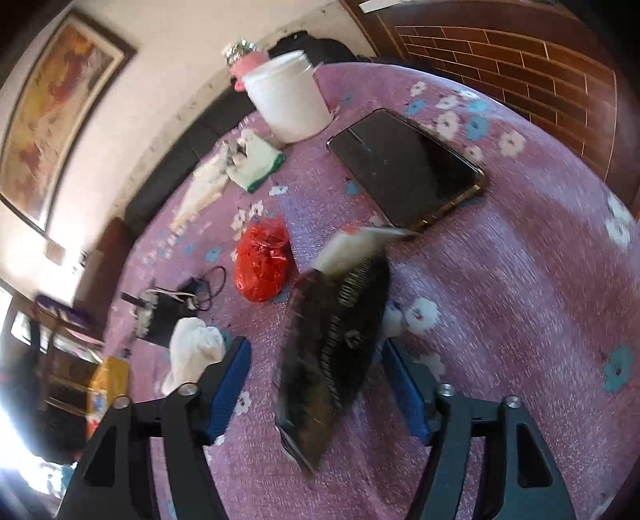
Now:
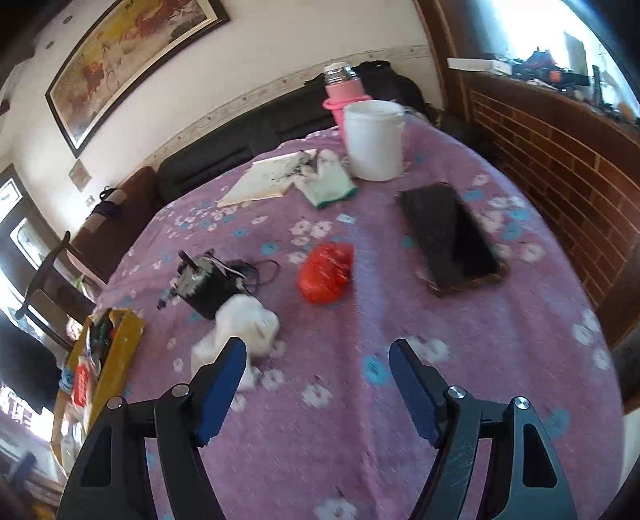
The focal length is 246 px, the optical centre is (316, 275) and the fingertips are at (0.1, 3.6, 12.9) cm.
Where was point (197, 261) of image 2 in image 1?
[144, 297]
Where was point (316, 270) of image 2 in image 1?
[246, 262]
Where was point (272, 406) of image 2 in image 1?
[250, 436]
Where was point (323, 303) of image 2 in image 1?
[267, 296]
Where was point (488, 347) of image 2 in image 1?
[496, 289]
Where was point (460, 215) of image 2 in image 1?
[409, 135]
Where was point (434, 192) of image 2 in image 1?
[369, 122]
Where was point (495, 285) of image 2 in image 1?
[478, 200]
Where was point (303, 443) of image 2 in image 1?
[291, 474]
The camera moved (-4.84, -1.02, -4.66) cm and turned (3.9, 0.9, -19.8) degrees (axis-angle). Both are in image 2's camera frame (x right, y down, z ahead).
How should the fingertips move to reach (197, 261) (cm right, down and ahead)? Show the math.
Match in image 1: (144, 297)
Lens distortion: too large to triangulate
Depth ≈ 25.5 cm
Right of the camera ≈ -13.4 cm
Down from the camera ≈ -1.6 cm
Offset = (right, down, depth) - fingertips = (-13.4, -1.6, 25.5) - (0.1, 3.6, 12.9) = (-13.5, -5.2, 12.6) cm
Between the fingers? no
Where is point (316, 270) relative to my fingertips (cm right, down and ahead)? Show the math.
Match in image 1: (246, 262)
Lens distortion: small
Without the rotation = (246, 262) rotated by (-3.9, -0.9, 19.8) degrees = (248, 255)
Parallax in x = 248 - 316 = -68 px
Pixels from centre = 248 - 316 = -68 px
Depth = (focal length · move right - pixels from centre · move ahead) / parallax = (246 · (-4.84) - (-68) · (-4.66)) / (-68) = (-1190.64 - 316.88) / (-68) = -1507.52 / (-68) = 22.2 cm
Right of the camera = (x - centre x) · depth / focal length = (316 - 316) · 22.2 / 246 = 0.0 cm
Down from the camera = (y - centre y) · depth / focal length = (270 - 275) · 22.2 / 246 = -0.5 cm
Offset = (right, down, depth) - fingertips = (0.0, -0.5, 22.2) - (0.1, 3.6, 12.9) = (-0.1, -4.1, 9.3) cm
Between the fingers? no
